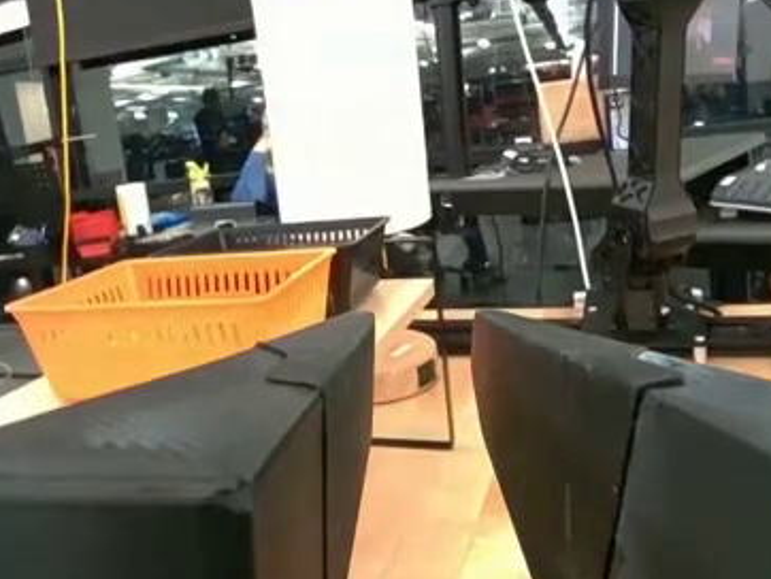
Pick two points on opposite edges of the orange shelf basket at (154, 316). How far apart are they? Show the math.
Real size: about 18.3 cm
Opposite edges: (32, 352), (328, 263)
Size in the image = sqrt((328 - 32)^2 + (352 - 263)^2) = 309 px
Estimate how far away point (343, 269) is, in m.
0.449
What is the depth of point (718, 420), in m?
0.054
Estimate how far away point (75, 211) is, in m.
2.569
